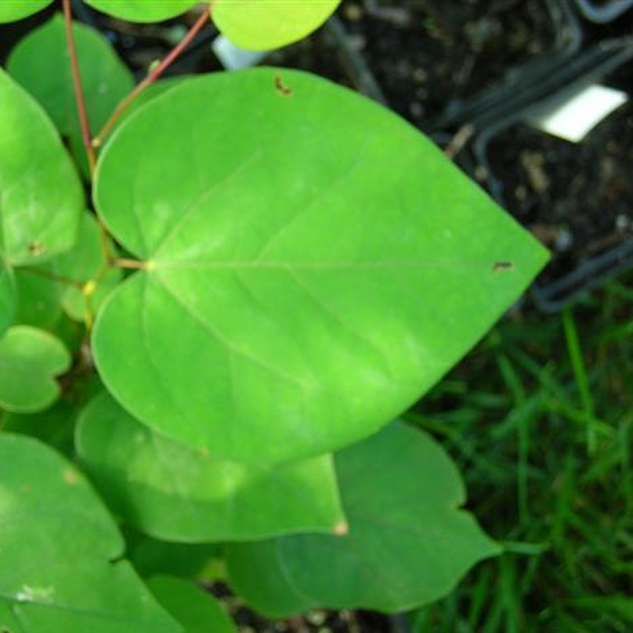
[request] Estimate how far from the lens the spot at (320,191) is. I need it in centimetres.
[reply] 42.8 centimetres.
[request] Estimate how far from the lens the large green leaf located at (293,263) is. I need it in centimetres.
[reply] 43.2 centimetres.
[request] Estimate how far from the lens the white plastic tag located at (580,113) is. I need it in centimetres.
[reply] 59.2 centimetres.
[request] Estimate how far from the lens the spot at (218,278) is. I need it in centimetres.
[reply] 43.6 centimetres.
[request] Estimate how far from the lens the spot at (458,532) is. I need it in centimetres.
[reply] 51.3 centimetres.
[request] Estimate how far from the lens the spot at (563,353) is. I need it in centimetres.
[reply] 65.2 centimetres.
